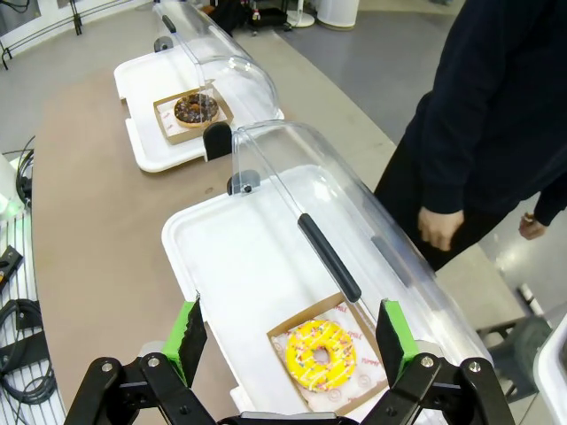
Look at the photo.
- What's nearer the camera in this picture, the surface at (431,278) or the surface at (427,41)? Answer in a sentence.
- Checking the surface at (431,278) against the surface at (427,41), the one with less depth is the surface at (431,278).
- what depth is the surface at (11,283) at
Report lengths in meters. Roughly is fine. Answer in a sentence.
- Along the camera's viewing axis, the surface at (11,283) is 0.55 m out.
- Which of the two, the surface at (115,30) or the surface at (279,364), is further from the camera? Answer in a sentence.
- Out of the surface at (115,30) and the surface at (279,364), the one further from the camera is the surface at (115,30).
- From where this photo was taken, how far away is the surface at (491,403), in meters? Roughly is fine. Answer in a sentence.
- Seen from the camera, the surface at (491,403) lies at a depth of 0.06 m.
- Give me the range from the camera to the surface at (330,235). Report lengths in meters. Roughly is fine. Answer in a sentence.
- The photo places the surface at (330,235) at a depth of 0.29 m.
